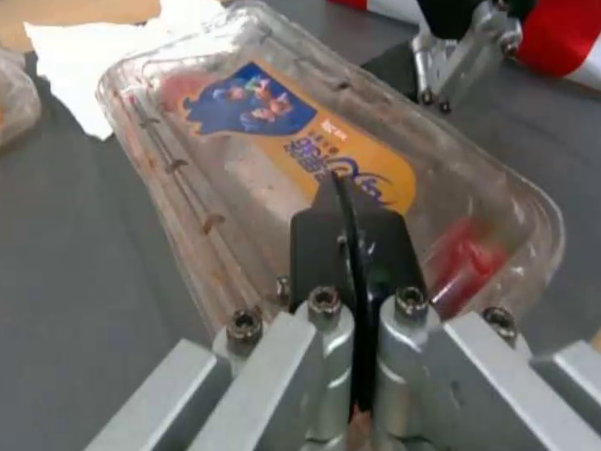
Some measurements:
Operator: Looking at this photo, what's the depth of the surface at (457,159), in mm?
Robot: 209 millimeters.
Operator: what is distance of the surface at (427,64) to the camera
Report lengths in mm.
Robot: About 168 millimeters from the camera.
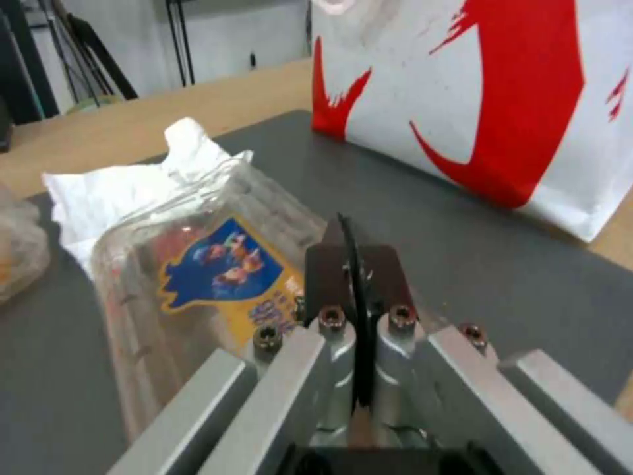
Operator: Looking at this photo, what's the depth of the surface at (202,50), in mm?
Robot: 2745 millimeters.
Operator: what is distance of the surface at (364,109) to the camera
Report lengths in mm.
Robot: About 290 millimeters from the camera.
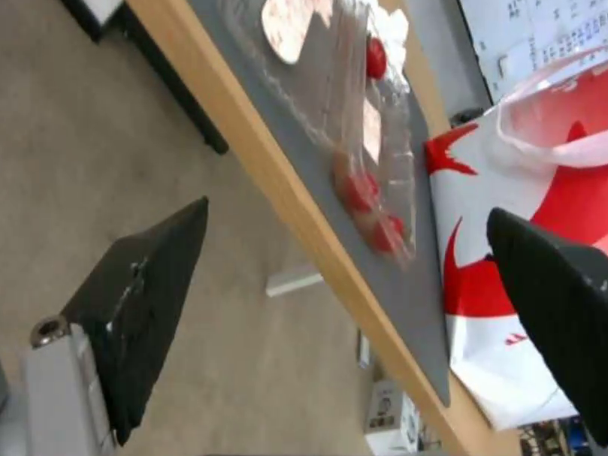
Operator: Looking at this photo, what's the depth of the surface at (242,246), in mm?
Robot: 1294 millimeters.
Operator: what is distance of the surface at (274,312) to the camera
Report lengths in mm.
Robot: About 1357 millimeters from the camera.
